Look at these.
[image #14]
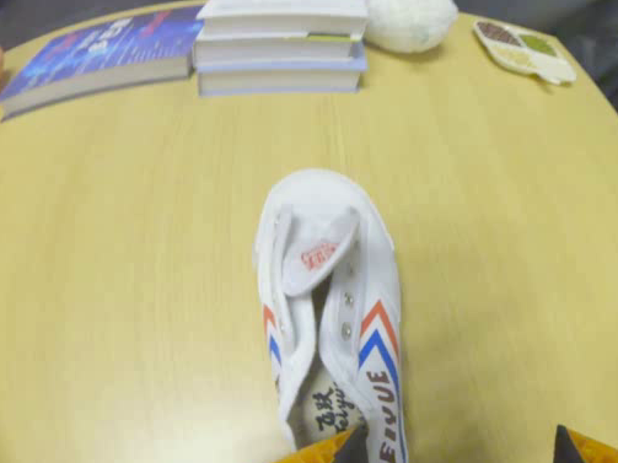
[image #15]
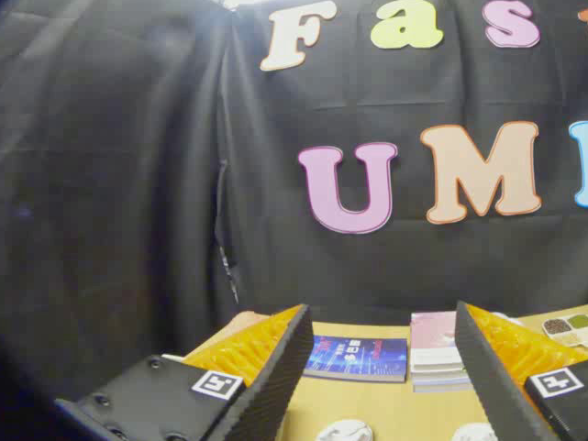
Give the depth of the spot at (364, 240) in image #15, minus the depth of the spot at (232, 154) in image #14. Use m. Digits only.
0.550
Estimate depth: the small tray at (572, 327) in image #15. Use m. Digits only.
0.478
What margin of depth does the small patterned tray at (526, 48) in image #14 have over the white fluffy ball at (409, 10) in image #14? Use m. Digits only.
0.124
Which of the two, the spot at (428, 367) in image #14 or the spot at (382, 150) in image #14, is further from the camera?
spot at (382, 150) in image #14
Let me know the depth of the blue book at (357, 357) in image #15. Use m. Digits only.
0.631
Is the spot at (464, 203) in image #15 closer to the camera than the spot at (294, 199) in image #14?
No
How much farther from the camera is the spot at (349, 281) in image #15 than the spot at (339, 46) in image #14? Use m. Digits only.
0.575
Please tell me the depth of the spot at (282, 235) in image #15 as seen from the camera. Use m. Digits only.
1.013
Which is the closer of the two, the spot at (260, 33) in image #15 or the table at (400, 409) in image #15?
table at (400, 409) in image #15
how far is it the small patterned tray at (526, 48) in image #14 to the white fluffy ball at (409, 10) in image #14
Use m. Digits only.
0.260
